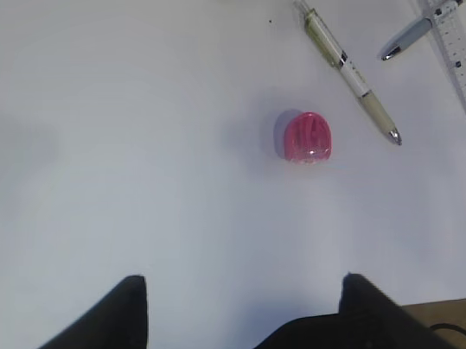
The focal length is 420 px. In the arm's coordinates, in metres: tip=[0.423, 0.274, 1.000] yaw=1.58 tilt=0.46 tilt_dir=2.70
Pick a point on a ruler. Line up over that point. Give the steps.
Ruler: at (450, 34)
Going straight down, the gripper lands at: (182, 243)
Offset right in the picture ≈ 0.238 m
Offset up in the picture ≈ 0.187 m
Picture right, in the arm's axes = (cos(yaw), sin(yaw)) = (cos(1.58), sin(1.58)) = (-0.009, 1.000)
Picture up, in the arm's axes = (-sin(yaw), cos(yaw)) = (-1.000, -0.009)
Move = offset right · picture right + offset up · picture up = 0.238 · (-0.009, 1.000) + 0.187 · (-1.000, -0.009) = (-0.189, 0.236) m
Goal = tip + move = (0.423, 0.274) + (-0.189, 0.236) = (0.234, 0.510) m
Distance to move = √((-0.189)² + 0.236²) = 0.302 m
Lined up already (within 0.02 m)? 0.302 ≥ 0.02, so no
